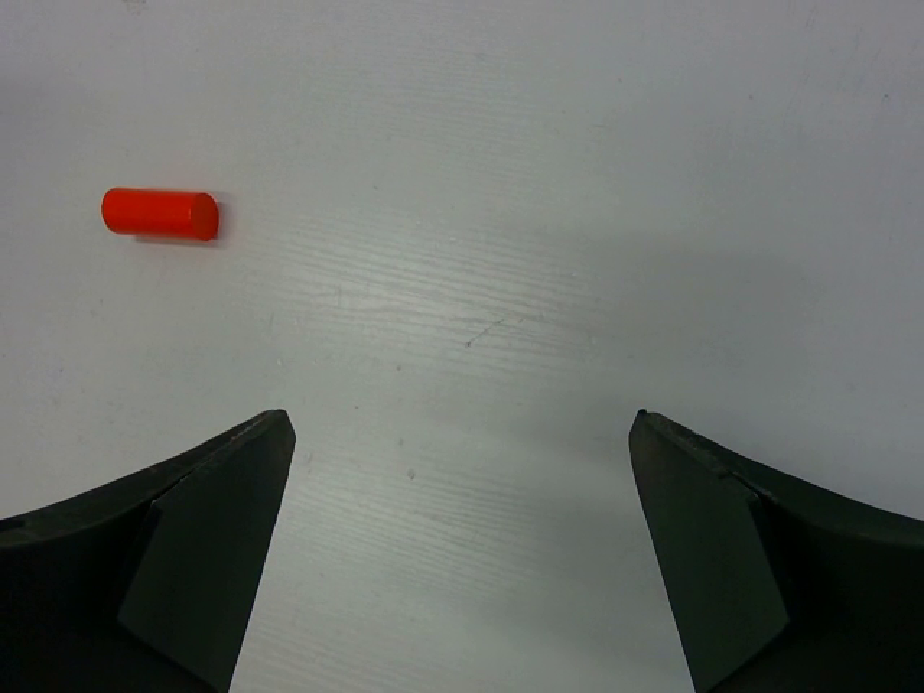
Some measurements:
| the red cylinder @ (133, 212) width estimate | 2.2 cm |
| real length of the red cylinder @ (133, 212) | 5.5 cm |
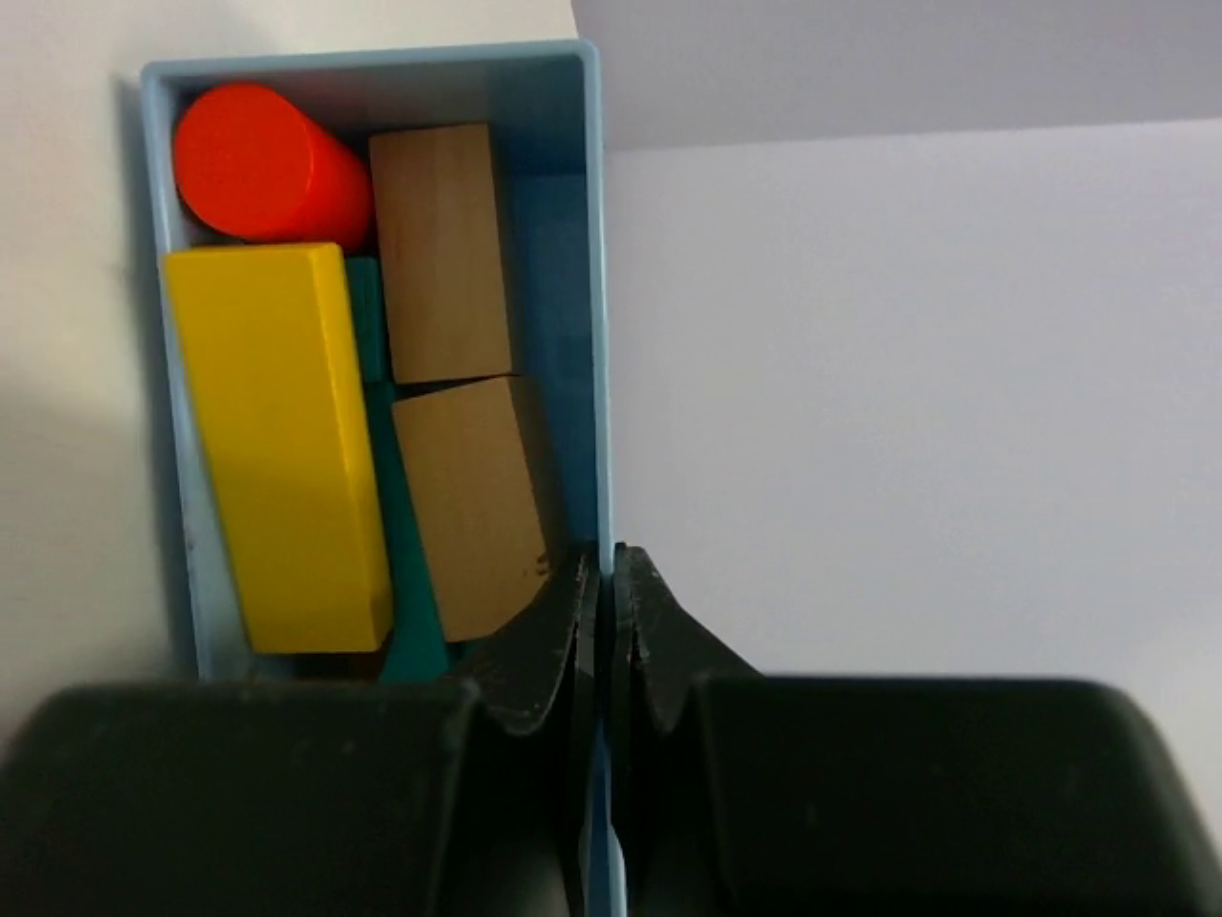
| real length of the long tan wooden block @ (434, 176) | 4.6 cm |
